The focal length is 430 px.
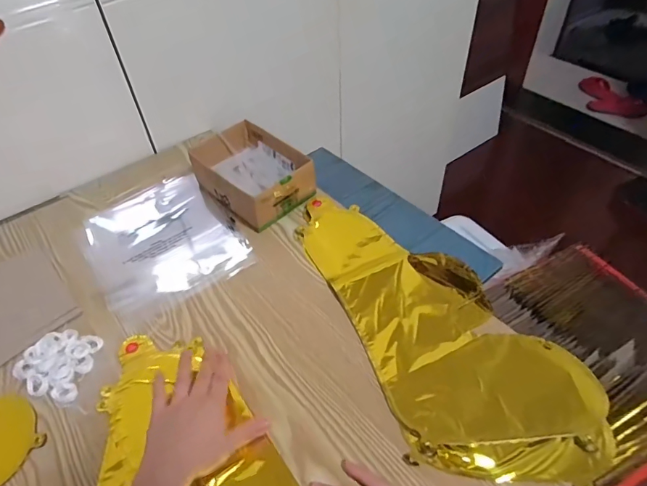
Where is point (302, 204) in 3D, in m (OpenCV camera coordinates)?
(-0.034, -0.062, 0.698)

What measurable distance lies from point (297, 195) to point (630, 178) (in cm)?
175.0

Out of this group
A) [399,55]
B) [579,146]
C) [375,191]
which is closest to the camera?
[375,191]

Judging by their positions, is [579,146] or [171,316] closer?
[171,316]

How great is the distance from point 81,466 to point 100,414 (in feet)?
0.174

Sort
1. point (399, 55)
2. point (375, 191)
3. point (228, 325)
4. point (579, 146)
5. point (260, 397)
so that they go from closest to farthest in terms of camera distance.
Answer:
point (260, 397)
point (228, 325)
point (375, 191)
point (399, 55)
point (579, 146)

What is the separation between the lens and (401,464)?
0.434 meters

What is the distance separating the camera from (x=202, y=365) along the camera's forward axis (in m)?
0.499

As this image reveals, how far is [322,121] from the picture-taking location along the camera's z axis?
3.374 feet

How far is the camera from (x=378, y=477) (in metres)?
0.427

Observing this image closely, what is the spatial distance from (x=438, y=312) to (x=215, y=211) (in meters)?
0.408

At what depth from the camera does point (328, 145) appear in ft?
3.482

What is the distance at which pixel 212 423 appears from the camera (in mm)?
435

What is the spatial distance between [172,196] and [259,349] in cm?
35.3

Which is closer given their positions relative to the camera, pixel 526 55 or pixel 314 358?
pixel 314 358

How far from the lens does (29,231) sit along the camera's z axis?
2.244 feet

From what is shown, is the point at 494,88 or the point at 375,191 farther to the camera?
the point at 494,88

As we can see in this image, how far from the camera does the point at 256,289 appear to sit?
1.941ft

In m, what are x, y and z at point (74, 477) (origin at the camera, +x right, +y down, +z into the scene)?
(-0.257, 0.242, 0.435)

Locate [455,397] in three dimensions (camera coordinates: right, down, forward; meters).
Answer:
(0.140, 0.164, 0.474)

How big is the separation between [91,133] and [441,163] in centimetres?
126.0

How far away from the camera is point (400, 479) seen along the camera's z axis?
0.425 meters

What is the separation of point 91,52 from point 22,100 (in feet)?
0.480
